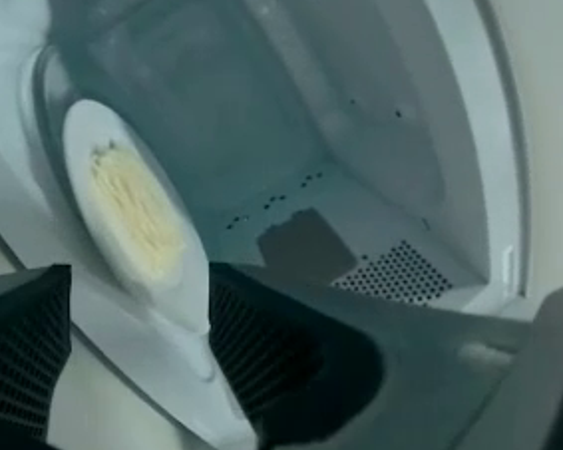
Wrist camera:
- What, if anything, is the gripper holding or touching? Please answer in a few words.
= A white dish with pale yellow contents
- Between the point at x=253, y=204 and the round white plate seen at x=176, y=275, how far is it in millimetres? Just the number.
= 225
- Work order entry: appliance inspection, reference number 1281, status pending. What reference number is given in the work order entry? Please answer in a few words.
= Reference number 1281
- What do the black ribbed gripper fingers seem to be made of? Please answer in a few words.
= Rubber or flexible plastic
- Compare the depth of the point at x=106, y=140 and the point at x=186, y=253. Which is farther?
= point at x=186, y=253
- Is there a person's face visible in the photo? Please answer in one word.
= No
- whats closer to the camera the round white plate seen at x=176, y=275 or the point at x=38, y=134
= point at x=38, y=134
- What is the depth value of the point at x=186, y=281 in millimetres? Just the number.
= 197
